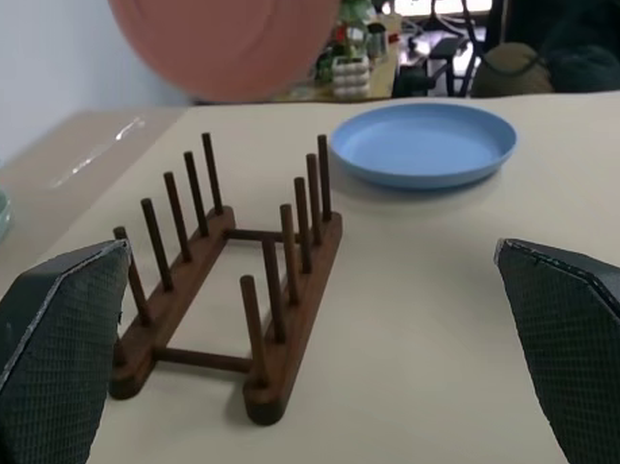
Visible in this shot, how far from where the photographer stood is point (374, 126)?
0.64m

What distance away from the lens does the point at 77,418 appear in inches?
2.95

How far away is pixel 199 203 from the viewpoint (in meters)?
0.46

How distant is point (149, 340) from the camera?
1.140 ft

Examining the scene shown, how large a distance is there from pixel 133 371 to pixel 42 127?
558 millimetres

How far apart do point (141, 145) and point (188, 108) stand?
0.13 metres

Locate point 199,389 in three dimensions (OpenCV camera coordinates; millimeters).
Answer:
(-69, 98, 331)

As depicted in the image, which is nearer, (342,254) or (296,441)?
(296,441)

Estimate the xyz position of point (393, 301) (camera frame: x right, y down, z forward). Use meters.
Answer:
(0.059, 0.049, 0.388)

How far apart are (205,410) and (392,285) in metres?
0.17

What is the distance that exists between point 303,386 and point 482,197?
269 millimetres

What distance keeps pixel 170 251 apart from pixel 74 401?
1.295ft

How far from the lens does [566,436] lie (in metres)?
0.08

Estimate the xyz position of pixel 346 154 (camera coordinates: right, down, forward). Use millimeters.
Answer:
(39, -85, 586)

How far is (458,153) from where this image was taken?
58.4cm

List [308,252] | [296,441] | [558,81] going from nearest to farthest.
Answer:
[296,441] < [308,252] < [558,81]

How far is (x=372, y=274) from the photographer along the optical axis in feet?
1.37

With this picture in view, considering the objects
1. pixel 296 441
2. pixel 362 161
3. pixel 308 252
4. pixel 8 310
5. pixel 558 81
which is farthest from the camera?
pixel 558 81

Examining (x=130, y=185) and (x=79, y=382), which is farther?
(x=130, y=185)

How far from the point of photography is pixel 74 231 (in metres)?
0.51

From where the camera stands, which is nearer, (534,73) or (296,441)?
(296,441)

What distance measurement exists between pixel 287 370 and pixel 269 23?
0.662ft

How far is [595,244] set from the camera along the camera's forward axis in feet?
1.41
